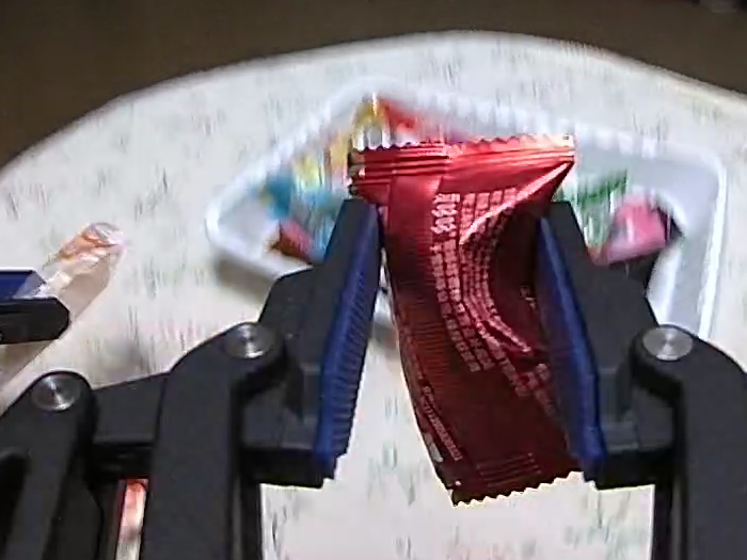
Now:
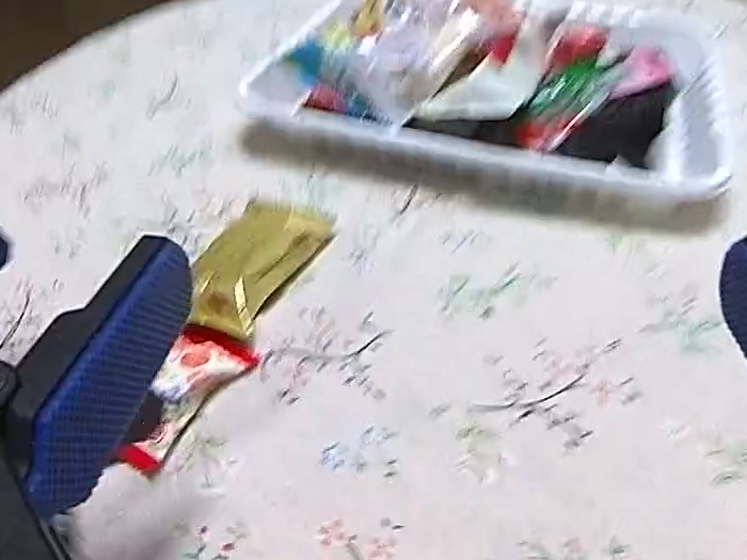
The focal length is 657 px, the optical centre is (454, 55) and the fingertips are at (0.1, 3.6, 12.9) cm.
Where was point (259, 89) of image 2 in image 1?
[229, 222]
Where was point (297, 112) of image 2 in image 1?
[262, 253]
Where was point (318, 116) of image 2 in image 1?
[281, 260]
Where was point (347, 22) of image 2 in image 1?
[319, 157]
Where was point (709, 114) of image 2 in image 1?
[701, 282]
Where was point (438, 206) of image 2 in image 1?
[390, 368]
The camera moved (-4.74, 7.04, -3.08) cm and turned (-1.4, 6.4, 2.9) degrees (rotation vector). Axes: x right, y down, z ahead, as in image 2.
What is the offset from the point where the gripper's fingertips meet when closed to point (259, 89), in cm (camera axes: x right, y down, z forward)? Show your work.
Same point in image 1: (229, 222)
Lens distortion: too large to triangulate
Estimated depth ≈ 37.0 cm
Right of the camera ≈ -11.3 cm
Down from the camera ≈ 2.0 cm
Offset = (right, down, depth) - fingertips = (-11.3, 2.0, 37.0) - (0.1, 3.6, 12.9) = (-11.4, -1.6, 24.1) cm
Between the fingers? no
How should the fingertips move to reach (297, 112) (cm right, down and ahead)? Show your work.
Same point in image 1: (262, 253)
Lens distortion: too large to triangulate
Estimated depth ≈ 35.5 cm
Right of the camera ≈ -8.7 cm
Down from the camera ≈ 3.2 cm
Offset = (right, down, depth) - fingertips = (-8.7, 3.2, 35.5) - (0.1, 3.6, 12.9) = (-8.8, -0.4, 22.6) cm
Between the fingers? no
